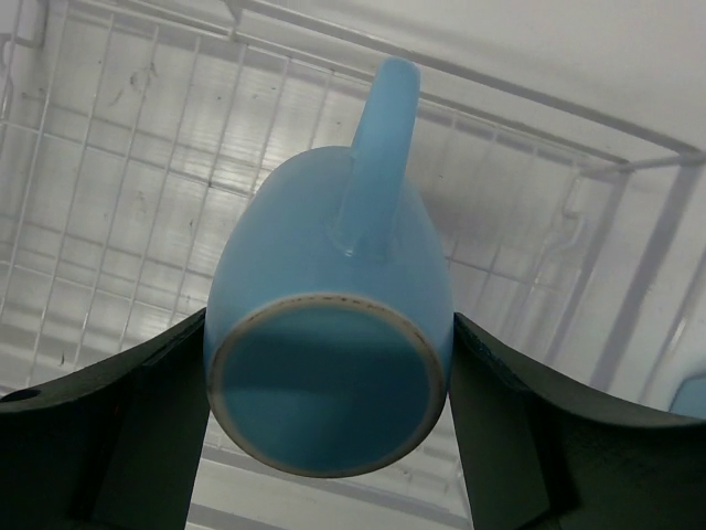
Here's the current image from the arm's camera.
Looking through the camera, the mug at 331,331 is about 9.9 cm away.
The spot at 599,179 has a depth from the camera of 30.7 cm.
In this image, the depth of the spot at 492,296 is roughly 31.9 cm.
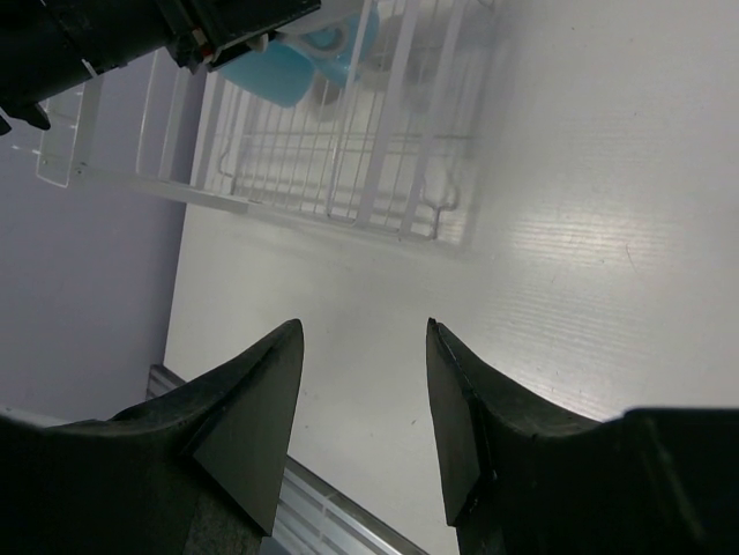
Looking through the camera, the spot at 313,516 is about 51.4 cm away.
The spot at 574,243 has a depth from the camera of 34.8 cm.
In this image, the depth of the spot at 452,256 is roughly 42.2 cm.
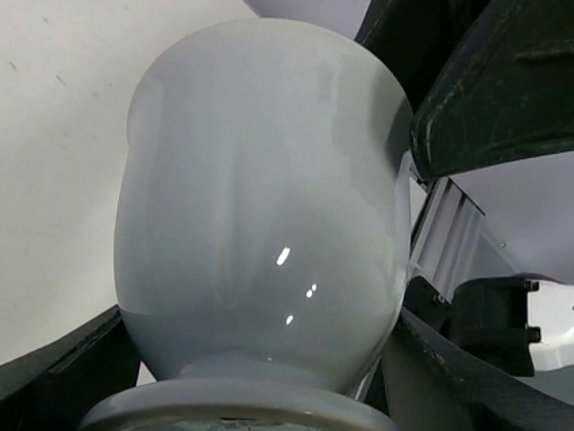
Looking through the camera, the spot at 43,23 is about 46.4 cm away.
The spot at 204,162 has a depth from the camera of 11.4 cm.
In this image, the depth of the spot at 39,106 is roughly 42.9 cm.
